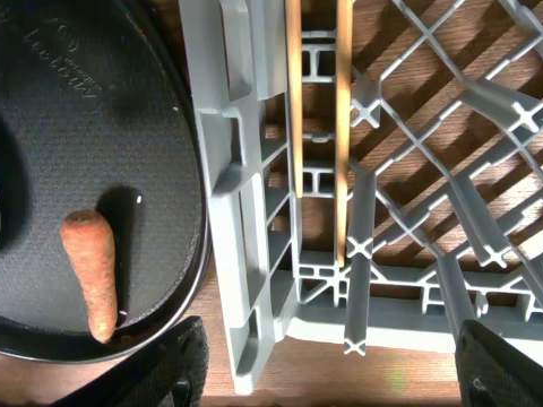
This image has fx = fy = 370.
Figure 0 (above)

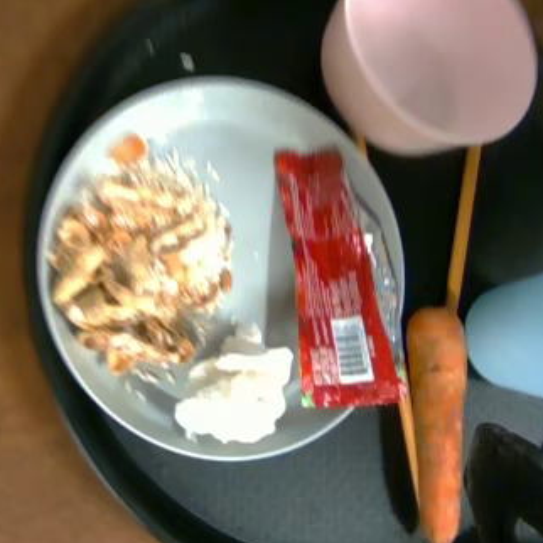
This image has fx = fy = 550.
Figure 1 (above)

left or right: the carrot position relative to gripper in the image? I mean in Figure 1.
Right
